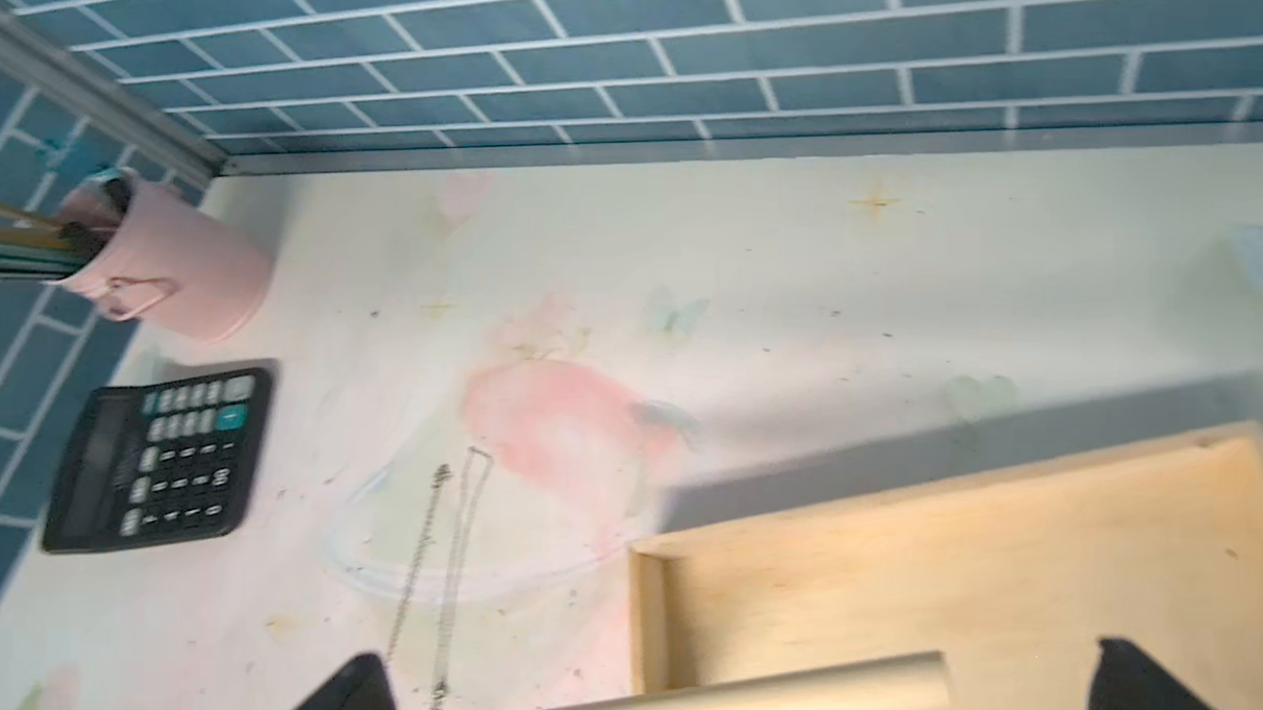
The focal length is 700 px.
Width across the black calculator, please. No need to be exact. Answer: 16 centimeters.
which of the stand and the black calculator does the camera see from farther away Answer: The black calculator.
